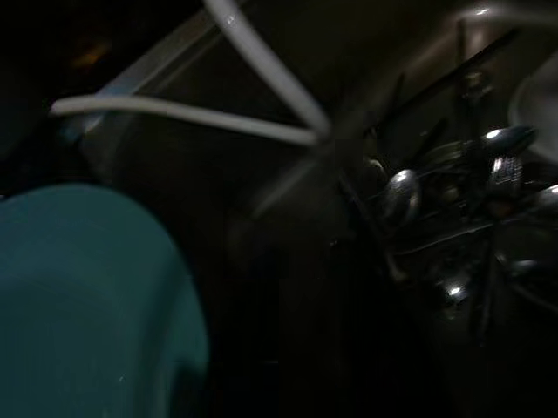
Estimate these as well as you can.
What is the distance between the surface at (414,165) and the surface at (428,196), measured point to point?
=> 4.8 cm
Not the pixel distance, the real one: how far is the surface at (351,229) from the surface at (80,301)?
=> 28.9 cm
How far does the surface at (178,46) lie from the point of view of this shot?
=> 29.9 cm
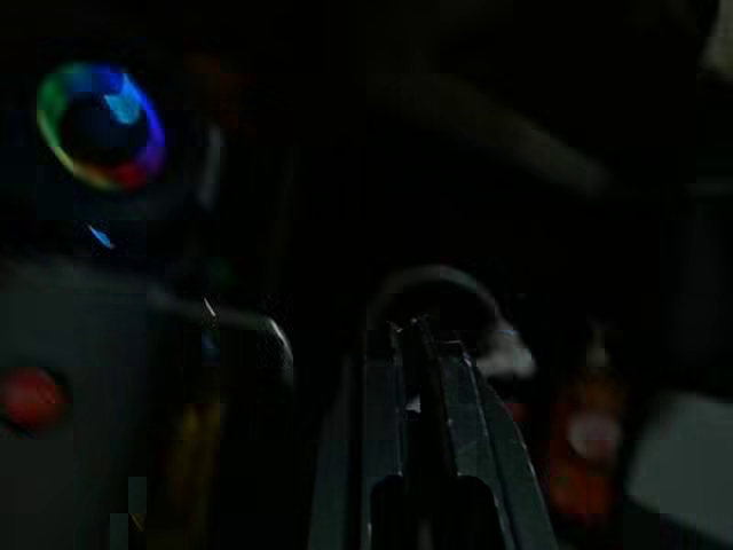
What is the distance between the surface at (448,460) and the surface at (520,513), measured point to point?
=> 1.2 cm
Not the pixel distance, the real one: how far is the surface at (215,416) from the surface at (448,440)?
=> 40.5 cm
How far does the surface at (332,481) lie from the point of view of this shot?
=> 6.6 cm
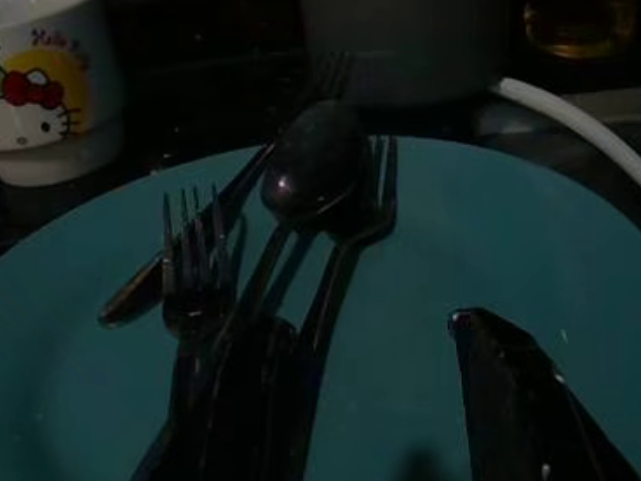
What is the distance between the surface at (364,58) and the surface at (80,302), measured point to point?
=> 19.2 cm
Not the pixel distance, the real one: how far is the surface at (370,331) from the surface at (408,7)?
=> 19.1 cm
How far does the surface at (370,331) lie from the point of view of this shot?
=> 21.8 cm
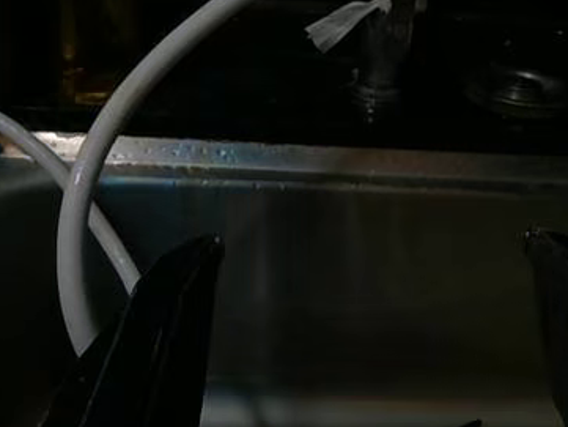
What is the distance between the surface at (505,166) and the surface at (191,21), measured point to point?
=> 23.9 cm
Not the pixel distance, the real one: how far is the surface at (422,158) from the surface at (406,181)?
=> 2.1 cm
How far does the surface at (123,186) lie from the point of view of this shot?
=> 39.7 cm
